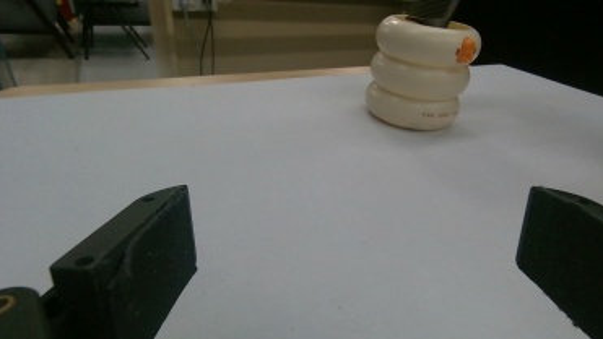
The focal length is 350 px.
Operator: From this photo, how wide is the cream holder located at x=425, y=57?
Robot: 3.8 in
